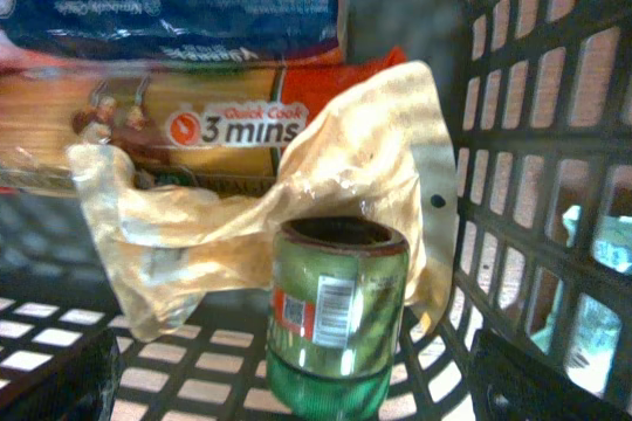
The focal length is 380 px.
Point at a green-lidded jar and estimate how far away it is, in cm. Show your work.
Pixel: (341, 255)
Edge pixels: (270, 314), (399, 323)
Size in the image = sqrt((399 - 270)^2 + (323 - 314)^2) = 129 px
Actual size ≈ 5.9 cm
Distance from the camera = focal length * actual size / size in the image = 380 * 5.9 / 129 = 17.4 cm
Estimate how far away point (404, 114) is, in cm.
17.7
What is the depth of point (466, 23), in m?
0.200
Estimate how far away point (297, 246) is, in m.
0.167
